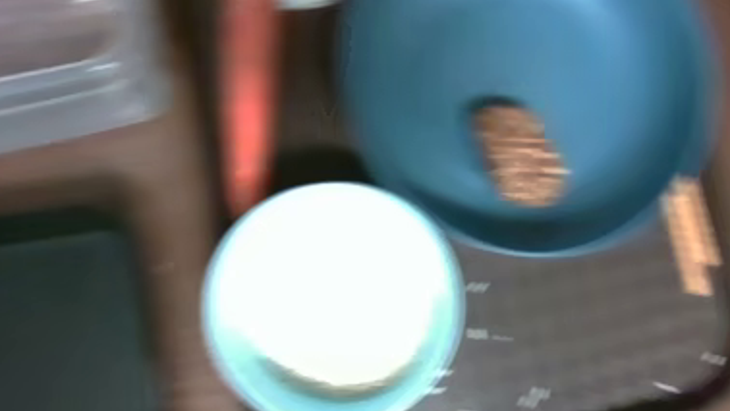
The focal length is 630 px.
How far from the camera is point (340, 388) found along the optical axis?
0.331 metres

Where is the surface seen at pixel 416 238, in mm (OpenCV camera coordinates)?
(26, 17, 314)

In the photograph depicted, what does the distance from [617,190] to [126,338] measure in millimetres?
281

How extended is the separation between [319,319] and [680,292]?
21.5 cm

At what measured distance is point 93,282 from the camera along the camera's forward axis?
0.345m

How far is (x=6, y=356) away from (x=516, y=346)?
0.272 metres

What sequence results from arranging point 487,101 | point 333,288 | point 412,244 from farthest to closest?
point 487,101 > point 333,288 > point 412,244

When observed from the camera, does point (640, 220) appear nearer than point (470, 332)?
Yes

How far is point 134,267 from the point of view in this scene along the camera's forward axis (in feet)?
1.142

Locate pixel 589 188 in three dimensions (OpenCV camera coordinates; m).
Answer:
(0.132, -0.010, 0.358)

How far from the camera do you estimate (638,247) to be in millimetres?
361

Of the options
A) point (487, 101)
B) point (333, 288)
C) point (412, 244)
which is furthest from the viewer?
point (487, 101)

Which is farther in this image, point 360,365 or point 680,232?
point 680,232

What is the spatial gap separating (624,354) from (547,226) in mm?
90

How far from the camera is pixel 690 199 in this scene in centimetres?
36.5

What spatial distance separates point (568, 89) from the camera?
14.67 inches

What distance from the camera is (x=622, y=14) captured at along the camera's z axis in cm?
36.4

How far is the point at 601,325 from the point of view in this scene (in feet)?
1.159

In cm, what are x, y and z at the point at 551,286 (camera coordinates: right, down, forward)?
(10.9, 4.7, 35.5)

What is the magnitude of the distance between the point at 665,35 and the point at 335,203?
213 millimetres

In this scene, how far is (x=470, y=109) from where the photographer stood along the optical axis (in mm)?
368

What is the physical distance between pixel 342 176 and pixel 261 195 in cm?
4.6
